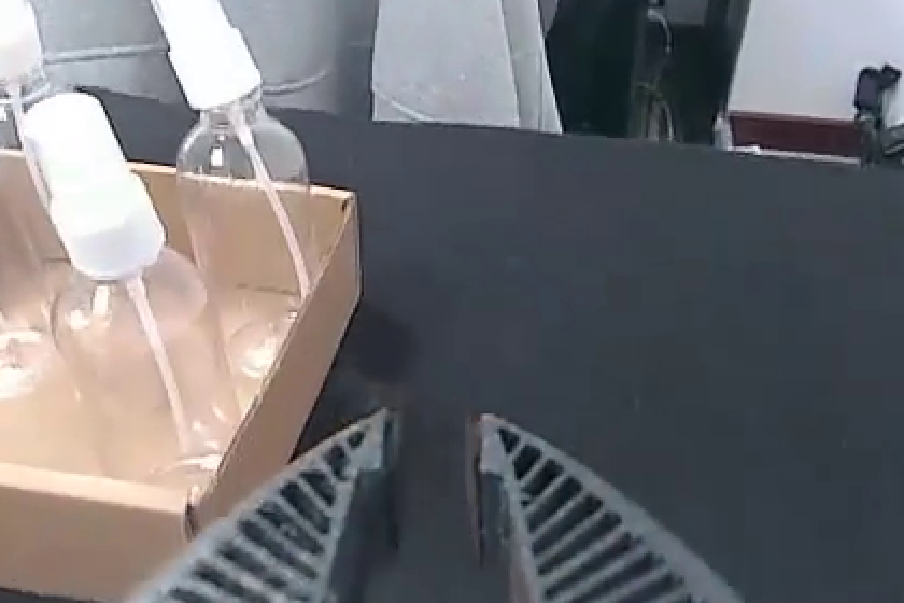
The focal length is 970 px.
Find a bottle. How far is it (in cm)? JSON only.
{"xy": [242, 166], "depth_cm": 31.0}
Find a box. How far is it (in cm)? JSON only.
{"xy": [3, 524], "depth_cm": 26.8}
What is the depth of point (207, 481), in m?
0.260
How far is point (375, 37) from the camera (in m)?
0.666
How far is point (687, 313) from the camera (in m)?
0.372
